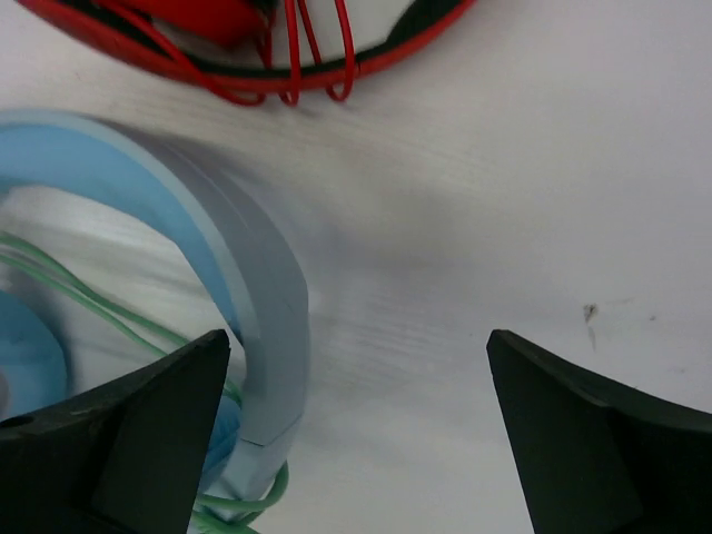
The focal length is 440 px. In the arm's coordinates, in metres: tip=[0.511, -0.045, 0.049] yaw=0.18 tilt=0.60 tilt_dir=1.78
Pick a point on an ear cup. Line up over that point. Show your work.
Ear cup: at (33, 364)
Where the gripper would land: (359, 286)
Error right in the picture ~ -0.157 m
Error up in the picture ~ -0.035 m
Picture right, in the arm's axes = (cos(yaw), sin(yaw)) = (cos(0.18), sin(0.18)) = (0.984, 0.179)
Picture up, in the arm's axes = (-sin(yaw), cos(yaw)) = (-0.179, 0.984)
Move = error right * picture right + error up * picture up = -0.157 * (0.984, 0.179) + (-0.035) * (-0.179, 0.984) = (-0.148, -0.063) m
Target = tip + move = (0.511, -0.045) + (-0.148, -0.063) = (0.363, -0.108) m
Distance to move = sqrt((-0.148)**2 + (-0.063)**2) = 0.161 m
Already lined up (within 0.02 m)? 0.161 >= 0.02, so no
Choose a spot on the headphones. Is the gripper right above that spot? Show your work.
Headphones: at (208, 21)
Where the gripper would land: (359, 286)
Error right in the picture ~ -0.042 m
Error up in the picture ~ 0.099 m
Picture right, in the arm's axes = (cos(yaw), sin(yaw)) = (cos(0.18), sin(0.18)) = (0.984, 0.179)
Picture up, in the arm's axes = (-sin(yaw), cos(yaw)) = (-0.179, 0.984)
Move = error right * picture right + error up * picture up = -0.042 * (0.984, 0.179) + 0.099 * (-0.179, 0.984) = (-0.059, 0.090) m
Target = tip + move = (0.511, -0.045) + (-0.059, 0.090) = (0.452, 0.045) m
Distance to move = sqrt((-0.059)**2 + 0.090**2) = 0.108 m
Lined up (within 0.02 m)? 0.108 >= 0.02, so no
